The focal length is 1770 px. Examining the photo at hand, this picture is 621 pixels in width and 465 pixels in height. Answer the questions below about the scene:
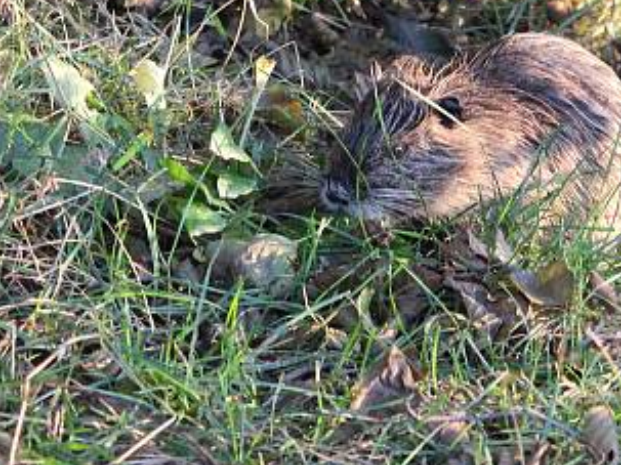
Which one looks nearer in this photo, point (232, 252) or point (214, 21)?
point (232, 252)

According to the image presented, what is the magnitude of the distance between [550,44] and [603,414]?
3.69 ft

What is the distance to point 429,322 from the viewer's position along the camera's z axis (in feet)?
10.7

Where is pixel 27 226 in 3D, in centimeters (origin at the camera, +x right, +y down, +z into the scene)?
(-53, -1, 334)

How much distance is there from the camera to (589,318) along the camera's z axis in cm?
336

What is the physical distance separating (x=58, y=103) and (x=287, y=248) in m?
0.54

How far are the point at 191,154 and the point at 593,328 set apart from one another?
3.05 feet

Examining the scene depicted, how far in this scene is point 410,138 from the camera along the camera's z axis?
143 inches

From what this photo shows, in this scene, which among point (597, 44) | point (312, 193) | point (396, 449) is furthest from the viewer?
point (597, 44)

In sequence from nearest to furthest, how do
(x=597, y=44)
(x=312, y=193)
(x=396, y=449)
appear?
1. (x=396, y=449)
2. (x=312, y=193)
3. (x=597, y=44)

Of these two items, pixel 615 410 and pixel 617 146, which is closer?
pixel 615 410

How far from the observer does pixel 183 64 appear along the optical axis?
3.92 m

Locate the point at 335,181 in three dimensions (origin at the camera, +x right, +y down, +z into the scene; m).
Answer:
(0.05, -0.10, 3.62)

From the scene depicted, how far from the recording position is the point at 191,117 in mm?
3810

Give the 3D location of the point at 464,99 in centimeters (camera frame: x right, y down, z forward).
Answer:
(33, -29, 378)

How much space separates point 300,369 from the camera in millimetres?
3203

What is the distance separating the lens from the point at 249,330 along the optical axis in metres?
3.28

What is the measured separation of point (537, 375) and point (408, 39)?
136 cm

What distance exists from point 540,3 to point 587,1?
120mm

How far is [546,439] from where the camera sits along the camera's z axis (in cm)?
304

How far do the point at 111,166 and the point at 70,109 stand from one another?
0.14 m

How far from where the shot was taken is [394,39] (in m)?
4.38

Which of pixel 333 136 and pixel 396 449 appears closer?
pixel 396 449
